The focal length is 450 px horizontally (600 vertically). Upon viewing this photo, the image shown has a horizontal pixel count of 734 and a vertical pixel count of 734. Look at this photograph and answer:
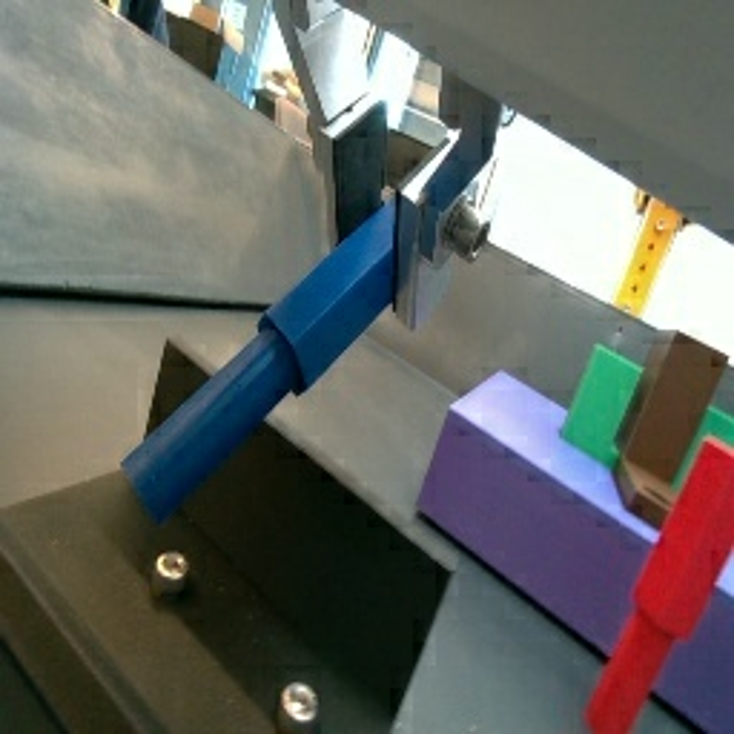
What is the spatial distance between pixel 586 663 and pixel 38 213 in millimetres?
365

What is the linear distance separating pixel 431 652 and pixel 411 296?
11.0 cm

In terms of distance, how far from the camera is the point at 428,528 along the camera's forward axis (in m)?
0.255

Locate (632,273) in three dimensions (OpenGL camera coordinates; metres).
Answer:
(0.330, 0.084, -0.535)

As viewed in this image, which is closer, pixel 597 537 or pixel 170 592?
pixel 170 592

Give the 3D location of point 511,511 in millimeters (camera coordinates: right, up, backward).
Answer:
(82, -58, -238)

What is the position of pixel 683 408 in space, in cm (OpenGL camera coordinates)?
(20.3, -2.0, -27.7)

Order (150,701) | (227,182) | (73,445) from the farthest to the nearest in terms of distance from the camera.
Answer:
(227,182) → (73,445) → (150,701)

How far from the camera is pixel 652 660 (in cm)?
17.0

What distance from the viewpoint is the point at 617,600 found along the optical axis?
0.218 metres

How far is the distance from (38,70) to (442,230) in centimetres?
33.3

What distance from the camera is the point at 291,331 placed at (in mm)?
117

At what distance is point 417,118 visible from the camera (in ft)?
8.510

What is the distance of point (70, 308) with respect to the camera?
0.277m

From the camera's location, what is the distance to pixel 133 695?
108 mm

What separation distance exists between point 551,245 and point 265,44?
2.223 metres

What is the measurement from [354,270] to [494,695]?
0.447ft

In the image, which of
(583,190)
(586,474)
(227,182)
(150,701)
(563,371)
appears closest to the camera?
(150,701)

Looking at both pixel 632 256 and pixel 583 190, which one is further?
pixel 583 190

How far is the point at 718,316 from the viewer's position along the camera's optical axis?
1.771 metres

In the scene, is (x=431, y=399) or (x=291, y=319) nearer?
(x=291, y=319)

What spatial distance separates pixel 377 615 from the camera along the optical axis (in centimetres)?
13.6

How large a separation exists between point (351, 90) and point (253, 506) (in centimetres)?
10.4
